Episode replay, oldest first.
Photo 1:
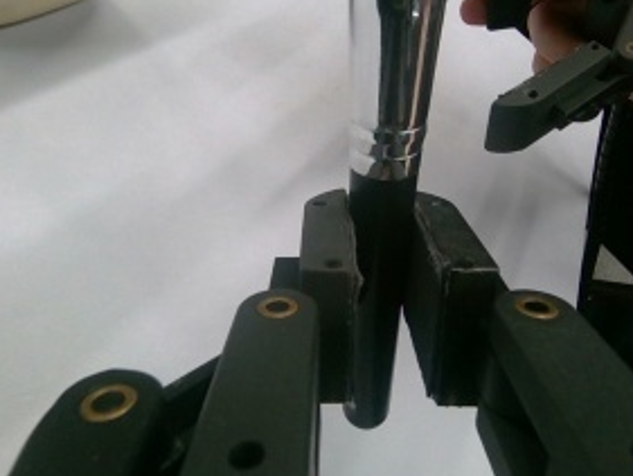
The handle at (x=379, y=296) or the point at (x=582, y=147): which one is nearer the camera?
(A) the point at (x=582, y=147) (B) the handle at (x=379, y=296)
B
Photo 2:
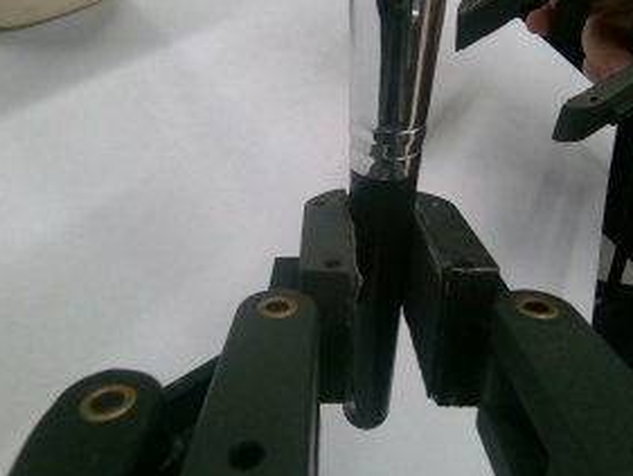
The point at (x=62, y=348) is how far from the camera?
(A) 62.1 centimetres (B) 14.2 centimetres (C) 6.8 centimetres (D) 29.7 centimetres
B
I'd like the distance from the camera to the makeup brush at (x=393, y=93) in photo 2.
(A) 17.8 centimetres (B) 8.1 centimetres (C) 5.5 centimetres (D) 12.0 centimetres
B
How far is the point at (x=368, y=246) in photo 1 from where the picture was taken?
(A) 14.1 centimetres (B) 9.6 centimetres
B
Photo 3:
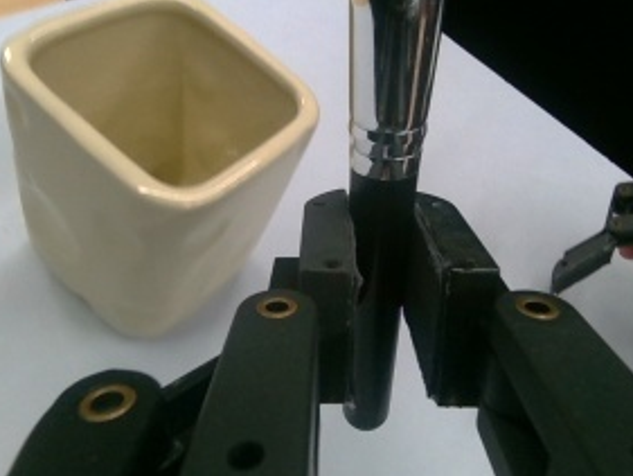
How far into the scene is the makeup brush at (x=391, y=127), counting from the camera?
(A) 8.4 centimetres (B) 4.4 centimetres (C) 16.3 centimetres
A
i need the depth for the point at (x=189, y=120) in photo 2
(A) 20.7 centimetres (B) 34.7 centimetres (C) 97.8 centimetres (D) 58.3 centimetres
A
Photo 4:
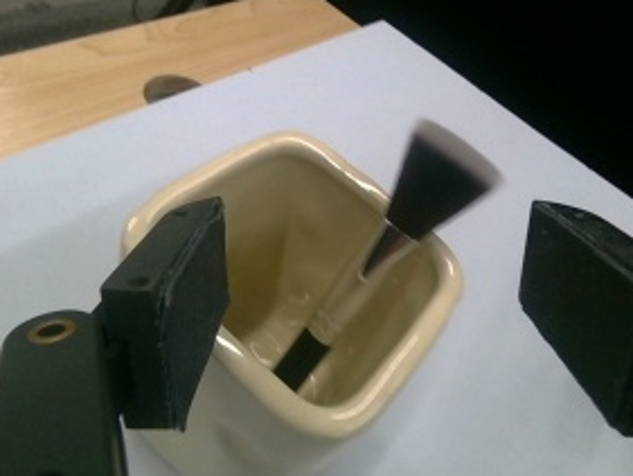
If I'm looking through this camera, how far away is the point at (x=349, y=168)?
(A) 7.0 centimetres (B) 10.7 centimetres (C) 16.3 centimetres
C
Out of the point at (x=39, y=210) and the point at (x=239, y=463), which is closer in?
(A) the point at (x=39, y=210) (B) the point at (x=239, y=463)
B
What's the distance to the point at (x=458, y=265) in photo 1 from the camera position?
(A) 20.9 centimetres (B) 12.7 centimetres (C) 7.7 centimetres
C
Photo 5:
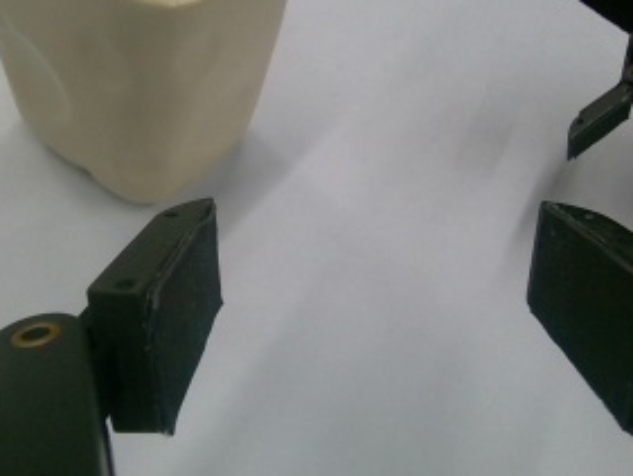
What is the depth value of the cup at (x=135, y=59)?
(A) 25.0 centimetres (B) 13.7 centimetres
B
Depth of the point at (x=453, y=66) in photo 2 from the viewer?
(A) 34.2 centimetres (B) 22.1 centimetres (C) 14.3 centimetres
A
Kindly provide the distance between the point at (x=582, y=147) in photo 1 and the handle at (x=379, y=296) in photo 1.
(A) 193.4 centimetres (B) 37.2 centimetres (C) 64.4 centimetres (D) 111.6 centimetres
B
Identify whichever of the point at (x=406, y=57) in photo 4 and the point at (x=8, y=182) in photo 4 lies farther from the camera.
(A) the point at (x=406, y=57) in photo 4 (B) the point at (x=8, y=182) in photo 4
A
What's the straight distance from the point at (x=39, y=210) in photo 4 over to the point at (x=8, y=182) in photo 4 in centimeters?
2.4 centimetres
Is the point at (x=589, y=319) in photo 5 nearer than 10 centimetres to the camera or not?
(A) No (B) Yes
B
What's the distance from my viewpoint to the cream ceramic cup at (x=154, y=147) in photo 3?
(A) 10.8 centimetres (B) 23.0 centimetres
B
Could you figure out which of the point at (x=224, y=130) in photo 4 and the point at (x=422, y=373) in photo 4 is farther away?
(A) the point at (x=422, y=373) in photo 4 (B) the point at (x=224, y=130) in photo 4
B
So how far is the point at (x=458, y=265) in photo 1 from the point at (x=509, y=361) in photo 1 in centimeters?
1.7 centimetres
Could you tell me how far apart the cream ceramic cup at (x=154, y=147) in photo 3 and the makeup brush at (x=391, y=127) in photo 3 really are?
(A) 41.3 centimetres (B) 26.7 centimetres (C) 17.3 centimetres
C
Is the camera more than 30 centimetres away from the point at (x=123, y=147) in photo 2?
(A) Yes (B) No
B
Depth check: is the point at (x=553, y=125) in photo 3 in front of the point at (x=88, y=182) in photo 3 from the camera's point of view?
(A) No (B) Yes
A
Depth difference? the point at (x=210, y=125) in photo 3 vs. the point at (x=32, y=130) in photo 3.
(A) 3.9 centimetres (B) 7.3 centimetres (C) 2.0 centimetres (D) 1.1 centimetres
B
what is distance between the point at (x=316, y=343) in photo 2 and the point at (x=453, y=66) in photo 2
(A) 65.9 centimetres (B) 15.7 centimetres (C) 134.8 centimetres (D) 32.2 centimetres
D
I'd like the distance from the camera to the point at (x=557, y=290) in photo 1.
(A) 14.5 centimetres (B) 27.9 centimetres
B
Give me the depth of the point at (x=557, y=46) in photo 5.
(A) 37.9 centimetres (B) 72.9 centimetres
A
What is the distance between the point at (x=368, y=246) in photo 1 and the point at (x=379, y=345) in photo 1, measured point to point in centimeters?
2.2 centimetres
